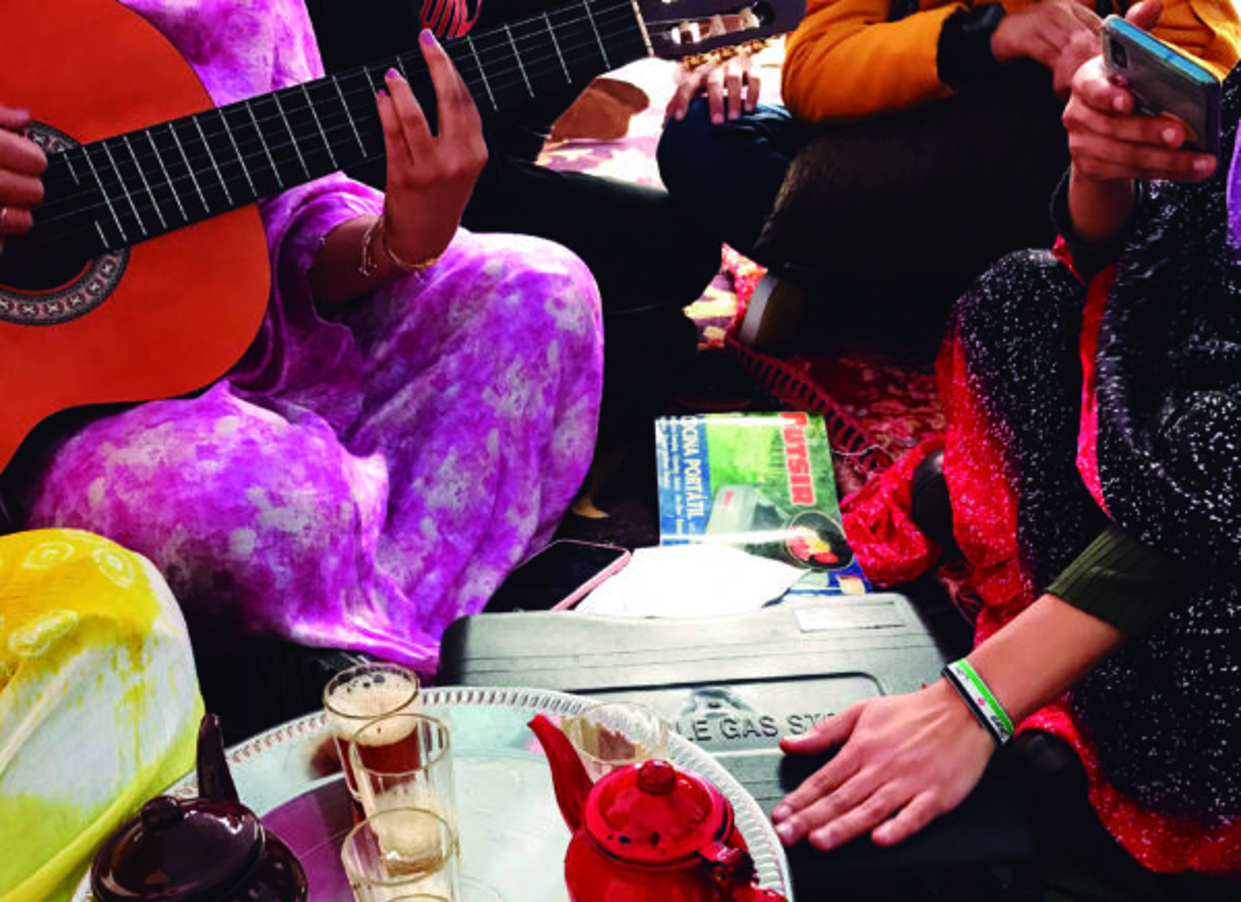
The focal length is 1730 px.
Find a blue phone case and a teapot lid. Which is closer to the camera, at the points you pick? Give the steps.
Blue phone case: at (1165, 81), depth ~ 134.1 cm
Teapot lid: at (656, 816), depth ~ 105.8 cm
Comparison: 105.8 < 134.1
Closer: teapot lid
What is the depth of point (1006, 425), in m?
1.669
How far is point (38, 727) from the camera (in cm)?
121.3
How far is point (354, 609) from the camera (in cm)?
171.1
